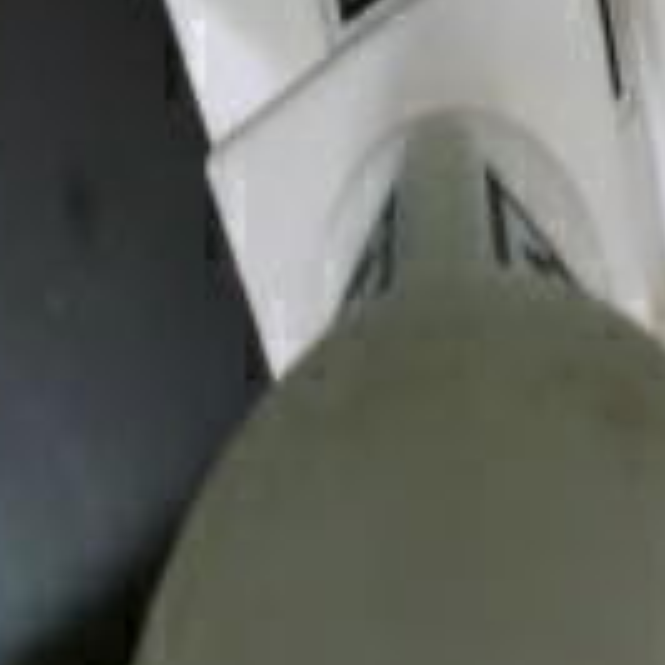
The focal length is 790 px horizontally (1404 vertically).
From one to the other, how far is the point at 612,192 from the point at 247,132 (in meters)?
0.06

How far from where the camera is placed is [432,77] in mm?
114

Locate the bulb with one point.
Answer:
(497, 562)

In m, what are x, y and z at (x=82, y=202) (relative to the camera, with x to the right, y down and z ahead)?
(-0.056, -0.016, 0.185)

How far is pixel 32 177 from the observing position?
18.5 centimetres

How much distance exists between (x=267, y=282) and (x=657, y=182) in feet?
0.30

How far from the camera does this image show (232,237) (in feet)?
0.40

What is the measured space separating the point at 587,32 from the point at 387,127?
0.097ft

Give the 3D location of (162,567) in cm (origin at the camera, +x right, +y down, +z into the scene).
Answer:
(-4.3, 3.4, 20.5)

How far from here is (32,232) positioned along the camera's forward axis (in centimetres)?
18.7

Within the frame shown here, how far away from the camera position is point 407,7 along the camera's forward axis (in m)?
0.11

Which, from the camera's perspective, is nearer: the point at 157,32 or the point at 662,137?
the point at 662,137

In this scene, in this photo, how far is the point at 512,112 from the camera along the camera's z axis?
114 mm

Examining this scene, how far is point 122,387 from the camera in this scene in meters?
0.20

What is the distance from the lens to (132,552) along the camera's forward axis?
204mm

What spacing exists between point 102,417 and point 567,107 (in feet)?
0.41

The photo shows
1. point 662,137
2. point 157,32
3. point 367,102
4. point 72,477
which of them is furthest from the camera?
point 72,477

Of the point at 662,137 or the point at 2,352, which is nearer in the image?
the point at 662,137
